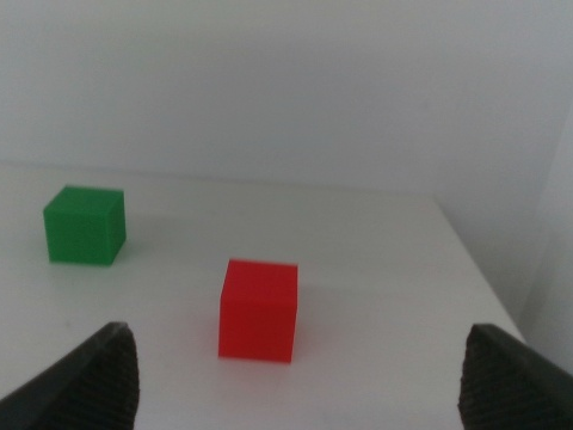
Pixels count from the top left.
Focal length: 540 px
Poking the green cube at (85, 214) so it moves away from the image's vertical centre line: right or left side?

right

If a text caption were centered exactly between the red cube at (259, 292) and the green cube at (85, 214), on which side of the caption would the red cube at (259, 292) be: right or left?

right

